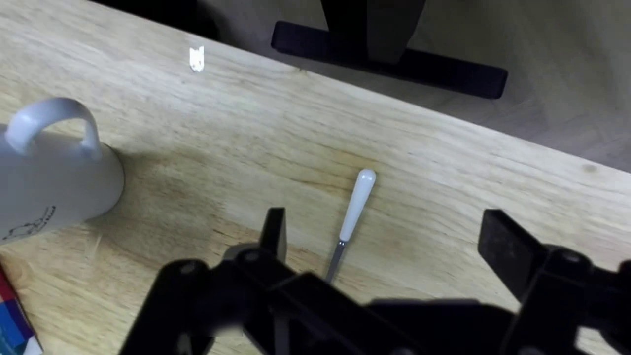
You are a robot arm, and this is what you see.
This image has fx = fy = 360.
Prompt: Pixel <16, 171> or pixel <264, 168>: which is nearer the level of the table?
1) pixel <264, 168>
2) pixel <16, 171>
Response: 1

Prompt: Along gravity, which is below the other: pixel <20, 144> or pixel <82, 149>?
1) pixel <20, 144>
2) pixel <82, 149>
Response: 2

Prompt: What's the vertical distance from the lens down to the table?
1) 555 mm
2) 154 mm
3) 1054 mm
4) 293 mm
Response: 4

